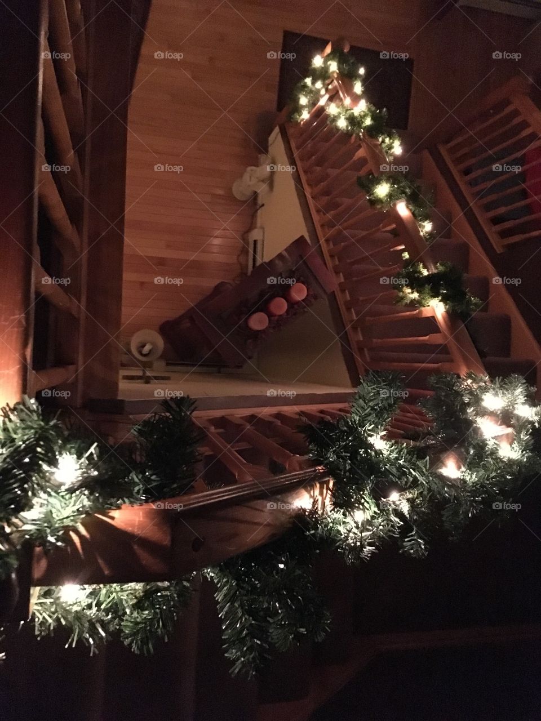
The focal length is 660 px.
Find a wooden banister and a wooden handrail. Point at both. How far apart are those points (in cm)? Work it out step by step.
Wooden banister: pixel (378, 226), depth ~ 409.9 cm
Wooden handrail: pixel (407, 239), depth ~ 345.0 cm
Difference across the image ~ 20.7 cm
Depth difference = 409.9 - 345.0 = 64.9 cm
Total distance = sqrt(difference across the image**2 + depth difference**2) = sqrt(20.7**2 + 64.9**2) = 68.1 cm
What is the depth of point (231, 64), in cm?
541.1
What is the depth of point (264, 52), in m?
5.475
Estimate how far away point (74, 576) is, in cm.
172.5
